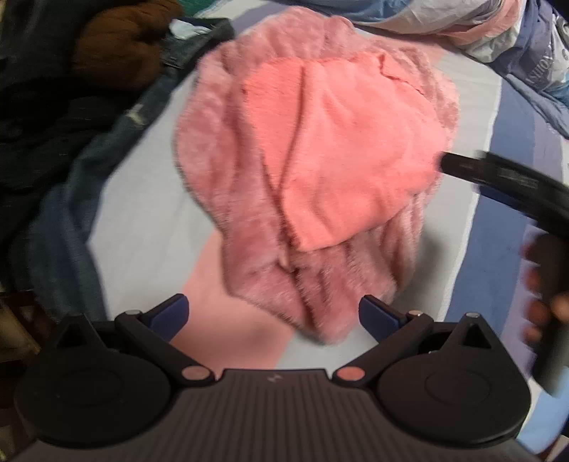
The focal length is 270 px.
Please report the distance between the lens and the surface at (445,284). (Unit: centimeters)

That's 29.2 cm.

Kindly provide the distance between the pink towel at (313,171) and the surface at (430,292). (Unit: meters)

They're about 0.211 m apart.

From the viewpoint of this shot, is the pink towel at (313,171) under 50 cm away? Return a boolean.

True

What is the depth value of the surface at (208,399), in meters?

Looks like 0.049 m.

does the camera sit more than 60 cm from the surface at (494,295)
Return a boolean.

False

